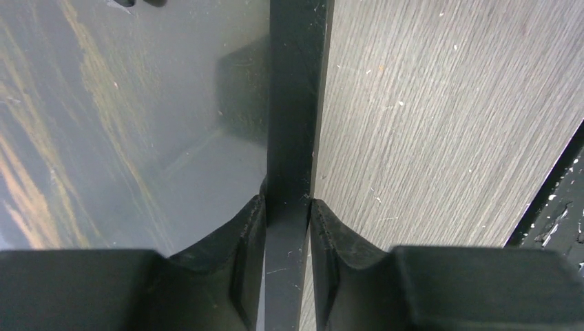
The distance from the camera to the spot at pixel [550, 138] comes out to 216 mm.
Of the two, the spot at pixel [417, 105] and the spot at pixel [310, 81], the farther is the spot at pixel [417, 105].
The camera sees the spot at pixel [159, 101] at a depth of 223 mm.
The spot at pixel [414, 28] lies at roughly 196 mm from the camera.
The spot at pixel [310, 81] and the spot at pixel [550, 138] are 207 mm apart.
